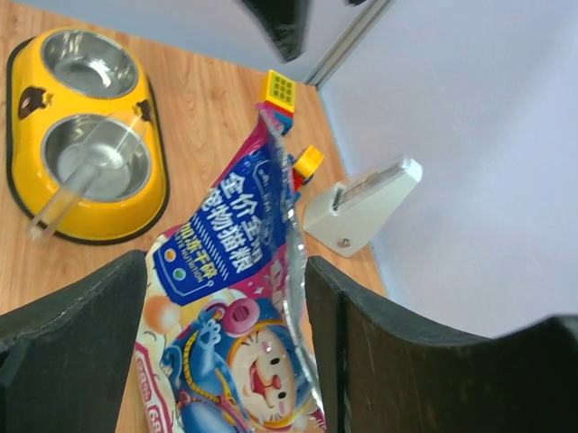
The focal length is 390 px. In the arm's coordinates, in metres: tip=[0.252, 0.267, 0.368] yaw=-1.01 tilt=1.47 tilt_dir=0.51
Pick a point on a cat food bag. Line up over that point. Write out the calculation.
Cat food bag: pixel (226, 370)
Where the gripper would land: (77, 392)
Offset right in the image ≈ 0.090 m
Offset up in the image ≈ 0.000 m
Image right, in the arm's axes = (cos(yaw), sin(yaw)) = (cos(-1.01), sin(-1.01)) = (0.532, -0.847)
Image up, in the arm's axes = (-sin(yaw), cos(yaw)) = (0.847, 0.532)
Move = offset right × image right + offset up × image up = 0.090 × (0.532, -0.847) + 0.000 × (0.847, 0.532) = (0.048, -0.076) m
Goal = tip + move = (0.252, 0.267) + (0.048, -0.076) = (0.300, 0.191) m
Distance to move = √(0.048² + (-0.076)²) = 0.090 m
Lined up before the move (within 0.02 m)? 0.090 ≥ 0.02, so no
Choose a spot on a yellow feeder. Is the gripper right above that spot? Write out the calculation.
Yellow feeder: pixel (88, 180)
Where the gripper would land: (77, 392)
Offset right in the image ≈ -0.047 m (measured parallel to the ground, though from here the point appears right of the landing spot)
Offset up in the image ≈ 0.222 m
Image right, in the arm's axes = (cos(yaw), sin(yaw)) = (cos(-1.01), sin(-1.01)) = (0.532, -0.847)
Image up, in the arm's axes = (-sin(yaw), cos(yaw)) = (0.847, 0.532)
Move = offset right × image right + offset up × image up = -0.047 × (0.532, -0.847) + 0.222 × (0.847, 0.532) = (0.163, 0.158) m
Goal = tip + move = (0.252, 0.267) + (0.163, 0.158) = (0.415, 0.425) m
Distance to move = √(0.163² + 0.158²) = 0.227 m
Lined up (within 0.02 m)? 0.227 ≥ 0.02, so no
